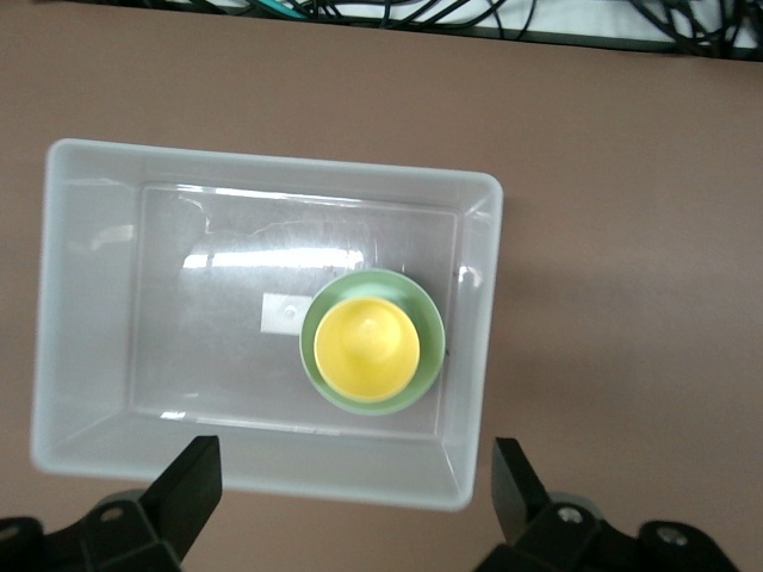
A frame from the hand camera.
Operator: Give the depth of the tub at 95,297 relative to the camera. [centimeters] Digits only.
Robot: 38.0
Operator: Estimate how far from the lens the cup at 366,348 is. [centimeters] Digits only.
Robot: 34.2
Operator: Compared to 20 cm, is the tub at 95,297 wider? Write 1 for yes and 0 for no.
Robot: 1
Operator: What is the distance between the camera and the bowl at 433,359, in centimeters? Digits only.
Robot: 37.2
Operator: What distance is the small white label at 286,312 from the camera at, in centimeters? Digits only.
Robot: 42.6
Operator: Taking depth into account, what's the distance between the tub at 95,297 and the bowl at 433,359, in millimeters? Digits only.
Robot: 283
